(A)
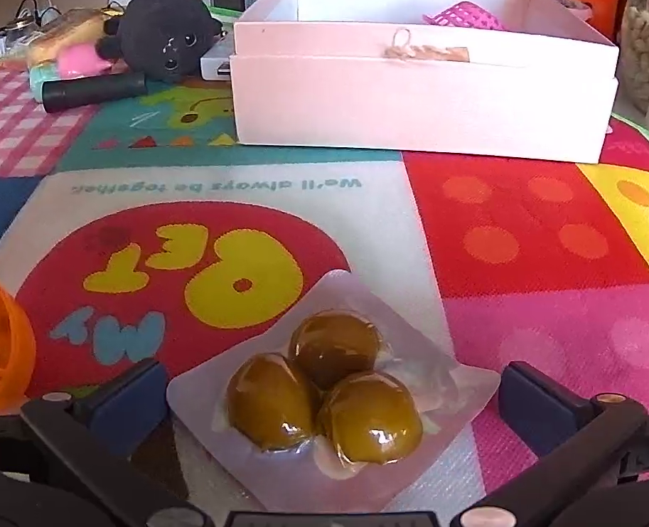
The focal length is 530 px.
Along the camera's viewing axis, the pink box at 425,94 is 25 centimeters out.
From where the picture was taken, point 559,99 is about 24 centimeters away.
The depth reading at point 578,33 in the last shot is 27 centimeters.
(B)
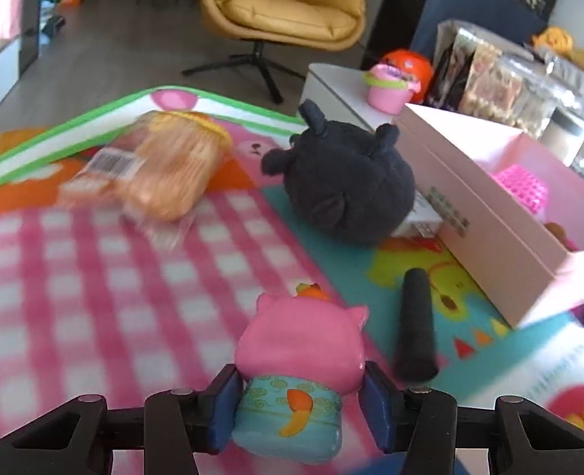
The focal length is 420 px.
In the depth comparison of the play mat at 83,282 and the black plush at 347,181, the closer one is the play mat.
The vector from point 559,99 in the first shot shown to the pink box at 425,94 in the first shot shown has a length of 7 centimeters.
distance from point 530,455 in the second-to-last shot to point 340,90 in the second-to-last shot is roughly 19 centimeters
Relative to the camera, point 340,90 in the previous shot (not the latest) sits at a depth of 25 centimeters.
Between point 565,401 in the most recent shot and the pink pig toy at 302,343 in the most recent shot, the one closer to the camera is the pink pig toy at 302,343 in the most recent shot.
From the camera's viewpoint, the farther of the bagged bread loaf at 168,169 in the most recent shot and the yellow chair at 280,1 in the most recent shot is the yellow chair.
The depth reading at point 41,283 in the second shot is 18 centimeters.
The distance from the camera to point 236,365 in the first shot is 16 centimeters.
